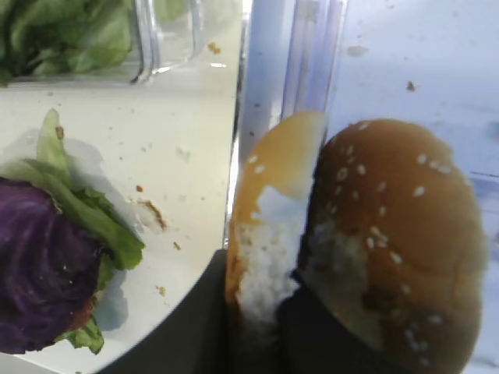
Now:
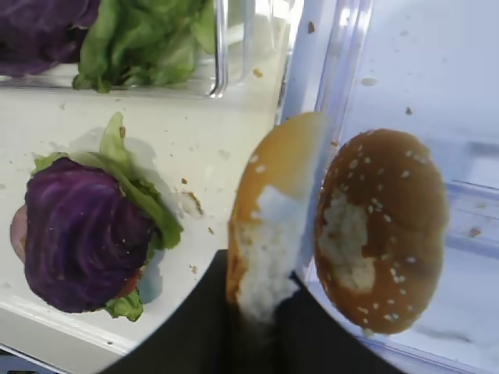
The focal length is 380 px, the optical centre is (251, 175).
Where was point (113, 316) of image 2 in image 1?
[75, 346]
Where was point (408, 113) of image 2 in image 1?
[411, 89]
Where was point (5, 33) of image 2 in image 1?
out of view
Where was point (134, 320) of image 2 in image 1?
[96, 352]
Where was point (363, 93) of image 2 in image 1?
[350, 67]
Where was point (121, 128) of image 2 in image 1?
[57, 128]
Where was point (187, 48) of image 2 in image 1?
[120, 21]
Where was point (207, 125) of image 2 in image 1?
[159, 118]
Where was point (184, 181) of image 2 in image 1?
[139, 189]
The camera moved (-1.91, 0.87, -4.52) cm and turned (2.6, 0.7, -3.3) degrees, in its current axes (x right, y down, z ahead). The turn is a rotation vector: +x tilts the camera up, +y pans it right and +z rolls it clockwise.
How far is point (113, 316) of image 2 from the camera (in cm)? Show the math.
Same point in image 1: (75, 346)
Lens distortion: small
With the camera's turn undone = (75, 346) rotated by (-2.6, -0.7, 3.3) degrees = (55, 357)
Disparity in x = 55 - 113 = -58 px
Pixels from centre = 55 - 251 = -196 px
Depth = (focal length · move right - pixels from centre · move ahead) / disparity = (380 · (-1.91) - (-196) · (-4.52)) / (-58) = (-725.8 - 885.92) / (-58) = -1611.72 / (-58) = 27.8 cm
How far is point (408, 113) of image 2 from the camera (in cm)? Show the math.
Same point in image 1: (411, 89)
Lens distortion: small
With the camera's turn undone = (411, 89) rotated by (-2.6, -0.7, 3.3) degrees = (408, 116)
Disparity in y = 116 - 113 = 3 px, too small to triangulate
Depth by eye ≈ 20.0 cm
